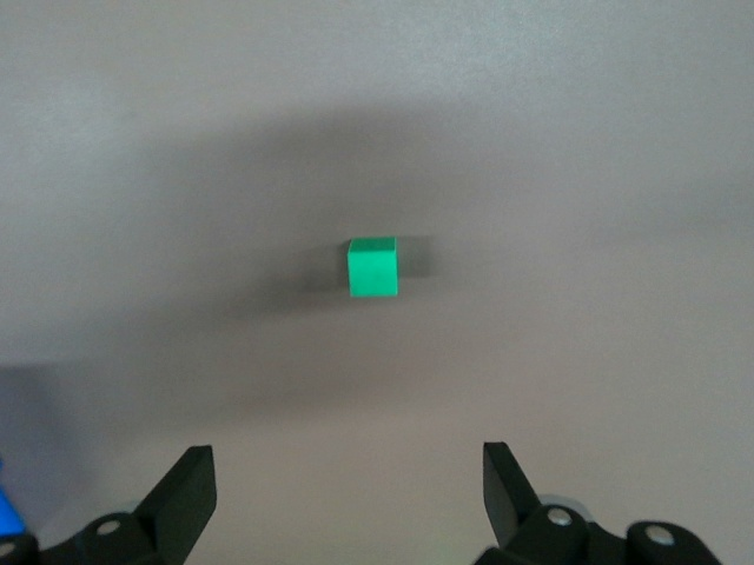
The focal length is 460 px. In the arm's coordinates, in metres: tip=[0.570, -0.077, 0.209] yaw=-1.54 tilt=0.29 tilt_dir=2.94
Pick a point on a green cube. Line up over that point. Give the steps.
Green cube: pixel (372, 256)
Where the gripper would land: (379, 264)
Gap right in the picture ≈ -0.005 m
Gap up in the picture ≈ 0.006 m
Picture right, in the arm's axes = (cos(yaw), sin(yaw)) = (cos(-1.54), sin(-1.54)) = (0.031, -1.000)
Picture up, in the arm's axes = (-sin(yaw), cos(yaw)) = (1.000, 0.031)
Move = gap right × picture right + gap up × picture up = -0.005 × (0.031, -1.000) + 0.006 × (1.000, 0.031) = (0.006, 0.005) m
Goal = tip + move = (0.570, -0.077) + (0.006, 0.005) = (0.576, -0.072) m
Length of the move = √(0.006² + 0.005²) = 0.008 m
Lined up before moving (within 0.02 m)? 0.008 < 0.02, so yes
